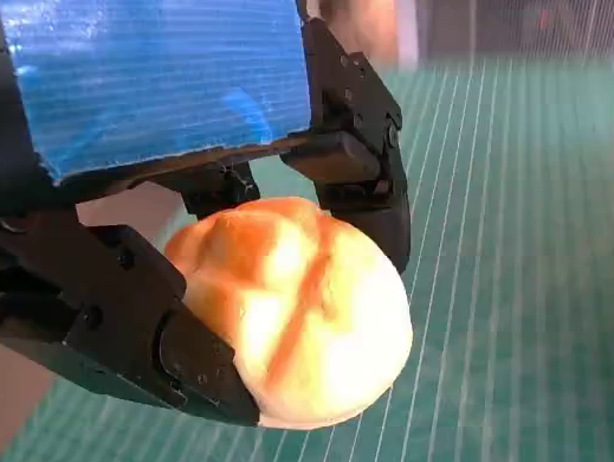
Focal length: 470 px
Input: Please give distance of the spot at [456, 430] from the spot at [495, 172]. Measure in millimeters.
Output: 159 mm.
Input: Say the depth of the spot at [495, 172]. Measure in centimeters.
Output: 27.8 cm.
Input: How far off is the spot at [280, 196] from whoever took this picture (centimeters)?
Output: 30.1 cm.
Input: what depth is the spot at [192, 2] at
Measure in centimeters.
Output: 6.4 cm.
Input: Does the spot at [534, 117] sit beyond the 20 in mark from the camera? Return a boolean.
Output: False
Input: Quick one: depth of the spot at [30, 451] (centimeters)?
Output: 20.7 cm.
